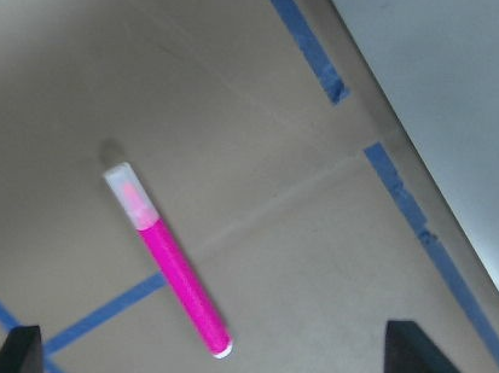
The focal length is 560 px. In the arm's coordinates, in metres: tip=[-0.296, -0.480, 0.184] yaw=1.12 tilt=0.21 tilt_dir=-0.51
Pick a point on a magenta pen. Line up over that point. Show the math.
Magenta pen: pixel (121, 179)
Spot straight below the gripper: (190, 132)
Gap right in the image ≈ -0.042 m
Gap up in the image ≈ -0.026 m
Image right, in the arm's axes = (cos(yaw), sin(yaw)) = (cos(1.12), sin(1.12)) = (0.436, 0.900)
Image up, in the arm's axes = (-sin(yaw), cos(yaw)) = (-0.900, 0.436)
Move = gap right × image right + gap up × image up = -0.042 × (0.436, 0.900) + (-0.026) × (-0.900, 0.436) = (0.005, -0.049) m
Target = tip + move = (-0.296, -0.480) + (0.005, -0.049) = (-0.291, -0.529) m
Length of the move = √(0.005² + (-0.049)²) = 0.049 m
Lined up before moving (within 0.02 m)? 0.049 ≥ 0.02, so no
